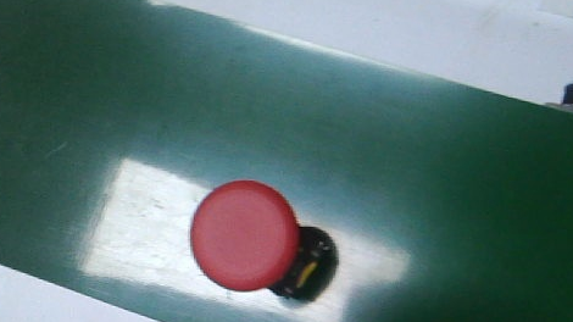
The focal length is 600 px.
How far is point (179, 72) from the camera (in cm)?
28.7
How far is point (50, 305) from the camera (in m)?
0.36
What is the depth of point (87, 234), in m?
0.28
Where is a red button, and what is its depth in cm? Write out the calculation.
Pixel: (244, 225)
Endpoints: (244, 181), (244, 290)
Span in pixels = 290 − 181 = 109 px
Physical span ≈ 2.6 cm
Depth = focal length × physical span ÷ span in pixels = 600 × 2.6 ÷ 109 = 14.3 cm
